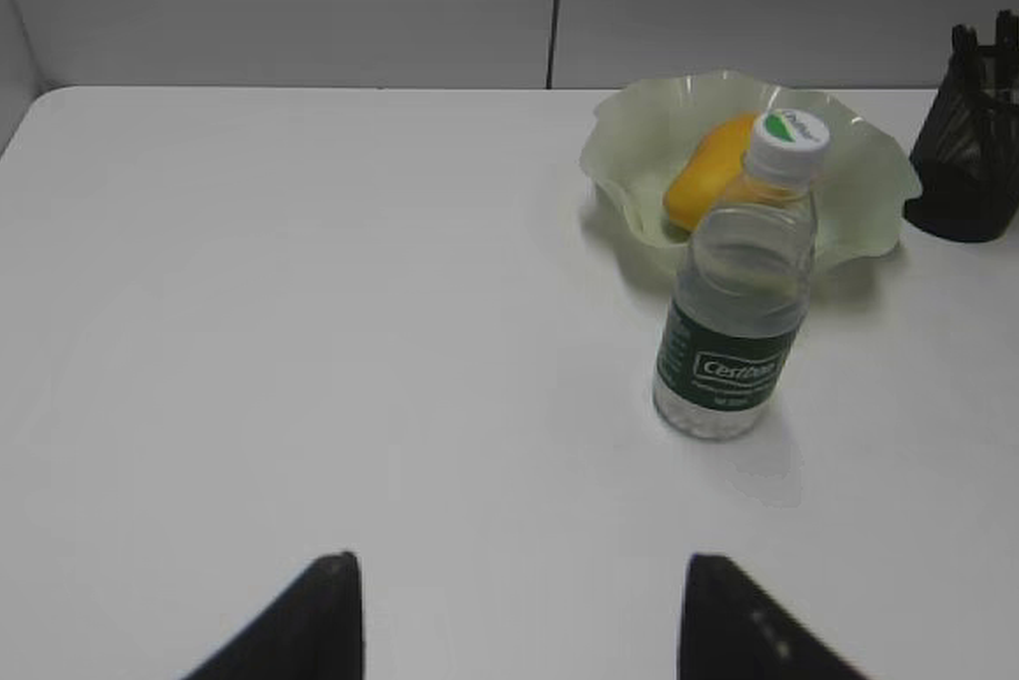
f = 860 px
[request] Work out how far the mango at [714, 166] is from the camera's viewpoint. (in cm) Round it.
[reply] Approx. 55 cm
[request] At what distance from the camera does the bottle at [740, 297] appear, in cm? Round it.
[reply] Approx. 39 cm
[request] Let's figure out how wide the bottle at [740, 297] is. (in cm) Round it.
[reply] Approx. 6 cm
